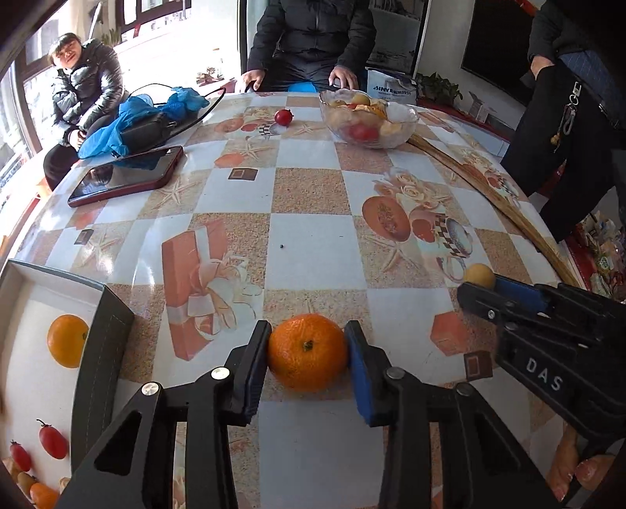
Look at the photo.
Taking depth into account, the point at (331, 449) and the point at (277, 462) are 28 mm apart.
The z-distance from the camera to the point at (398, 239) is 174 mm.
As the crow flies, the point at (300, 111) to the point at (260, 310) is 318 mm.
Of the point at (393, 90) and the point at (260, 310), nearest the camera position is the point at (260, 310).
Depth comparison of the point at (327, 201) and the point at (300, 111): the farther is the point at (300, 111).
The 3D distance between the point at (327, 201) and the point at (398, 239) comes to 65 mm.
The point at (277, 462) sits 89 mm from the camera.
In camera coordinates, the point at (331, 449) has a depth of 95 mm.
